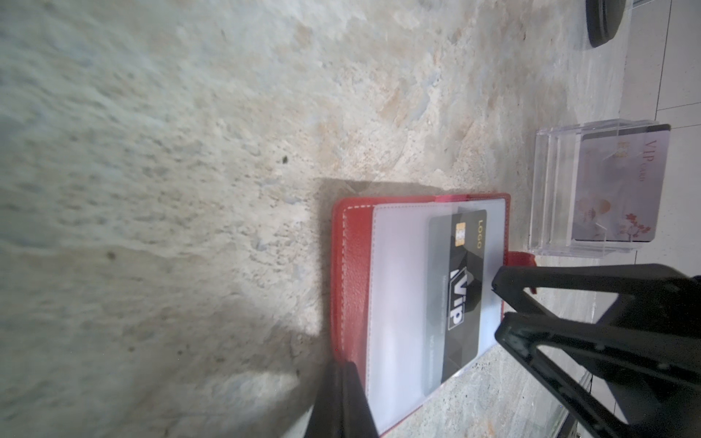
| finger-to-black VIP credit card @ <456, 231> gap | 3.5 inches. |
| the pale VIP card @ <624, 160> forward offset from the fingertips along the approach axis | 5.8 inches. |
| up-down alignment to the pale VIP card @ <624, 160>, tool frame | Up: 1.8 inches. |
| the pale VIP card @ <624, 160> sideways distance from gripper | Right: 9.6 inches. |
